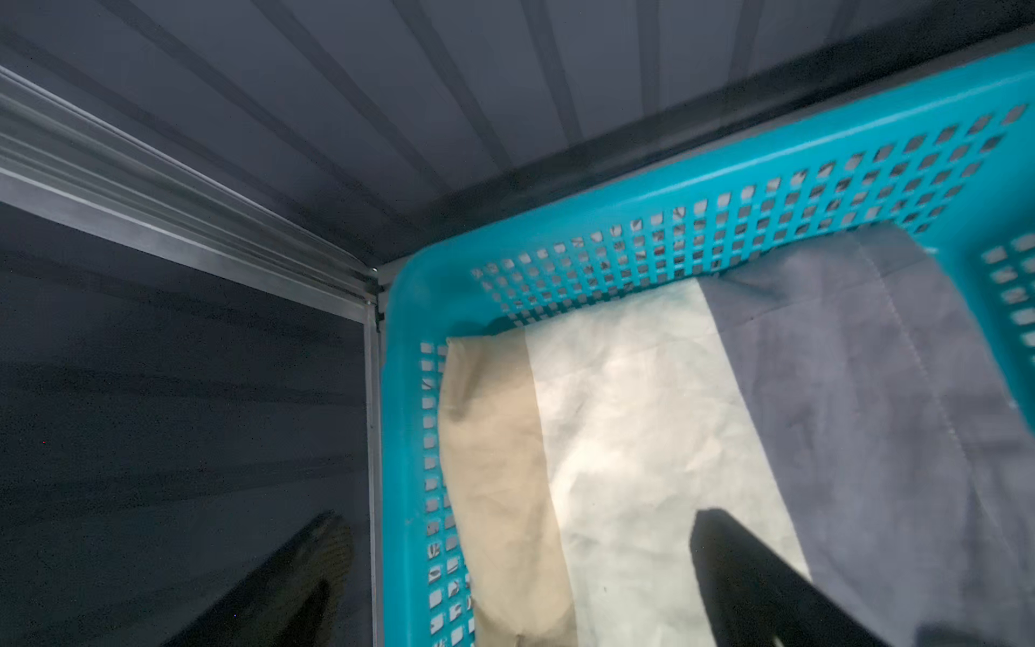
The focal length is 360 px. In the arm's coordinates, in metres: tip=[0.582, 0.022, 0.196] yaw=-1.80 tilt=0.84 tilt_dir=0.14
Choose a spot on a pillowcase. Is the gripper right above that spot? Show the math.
Pillowcase: at (605, 425)
Going straight down, the gripper lands at: (596, 481)
Offset right in the picture ≈ 0.007 m
Offset up in the picture ≈ 0.028 m
Picture right, in the arm's axes = (cos(yaw), sin(yaw)) = (cos(-1.80), sin(-1.80)) = (-0.227, -0.974)
Picture up, in the arm's axes = (-sin(yaw), cos(yaw)) = (0.974, -0.227)
Move = offset right * picture right + offset up * picture up = 0.007 * (-0.227, -0.974) + 0.028 * (0.974, -0.227) = (0.026, -0.013) m
Goal = tip + move = (0.582, 0.022) + (0.026, -0.013) = (0.608, 0.009) m
Length of the move = sqrt(0.026^2 + (-0.013)^2) = 0.029 m
Lined up (within 0.02 m)? 0.029 >= 0.02, so no
